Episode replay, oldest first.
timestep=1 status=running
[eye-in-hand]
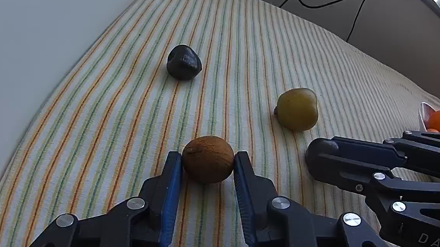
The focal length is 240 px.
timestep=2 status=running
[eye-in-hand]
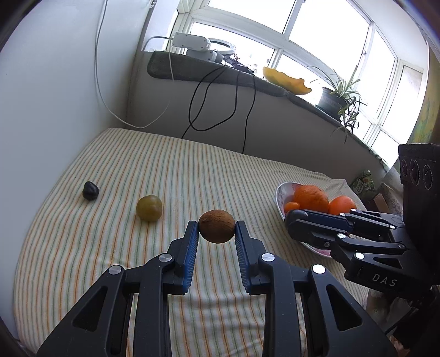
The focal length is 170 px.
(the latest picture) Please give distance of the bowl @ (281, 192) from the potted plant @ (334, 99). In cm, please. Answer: About 54.4 cm.
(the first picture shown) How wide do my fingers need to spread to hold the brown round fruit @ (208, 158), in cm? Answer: About 2.6 cm.
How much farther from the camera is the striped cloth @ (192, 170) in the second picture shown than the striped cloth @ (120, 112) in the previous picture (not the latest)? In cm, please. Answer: 16.2 cm.
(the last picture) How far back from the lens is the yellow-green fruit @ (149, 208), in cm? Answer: About 18.6 cm.
